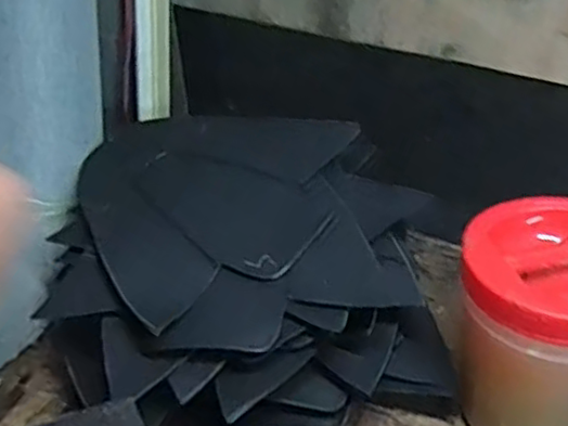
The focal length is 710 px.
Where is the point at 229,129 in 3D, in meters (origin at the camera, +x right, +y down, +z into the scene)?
(-0.042, -0.067, 0.581)

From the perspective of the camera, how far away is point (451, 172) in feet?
2.120

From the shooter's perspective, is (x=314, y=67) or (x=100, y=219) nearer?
(x=100, y=219)

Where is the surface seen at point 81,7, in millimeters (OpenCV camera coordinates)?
(-146, -153, 548)

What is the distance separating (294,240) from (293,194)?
0.046m

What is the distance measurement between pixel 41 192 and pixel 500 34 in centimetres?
38.2

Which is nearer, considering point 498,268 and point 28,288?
point 498,268

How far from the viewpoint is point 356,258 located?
0.486 metres

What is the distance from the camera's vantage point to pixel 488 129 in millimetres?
613

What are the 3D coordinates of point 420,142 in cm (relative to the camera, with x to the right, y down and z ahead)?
(12.9, -6.7, 65.8)

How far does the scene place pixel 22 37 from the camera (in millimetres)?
534

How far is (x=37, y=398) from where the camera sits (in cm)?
52.8

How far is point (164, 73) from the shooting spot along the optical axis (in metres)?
0.664

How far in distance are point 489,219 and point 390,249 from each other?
0.082m

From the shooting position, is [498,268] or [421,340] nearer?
[498,268]

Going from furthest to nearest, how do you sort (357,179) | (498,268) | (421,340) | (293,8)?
(293,8) → (357,179) → (421,340) → (498,268)

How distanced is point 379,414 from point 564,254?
0.567 ft

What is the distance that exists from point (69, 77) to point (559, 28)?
0.379 metres

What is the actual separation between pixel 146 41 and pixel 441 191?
294 millimetres

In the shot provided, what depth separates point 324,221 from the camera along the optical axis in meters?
0.508

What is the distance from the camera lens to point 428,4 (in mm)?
589

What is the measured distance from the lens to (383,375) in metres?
0.479

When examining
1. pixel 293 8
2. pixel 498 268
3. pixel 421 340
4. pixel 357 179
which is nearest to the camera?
pixel 498 268
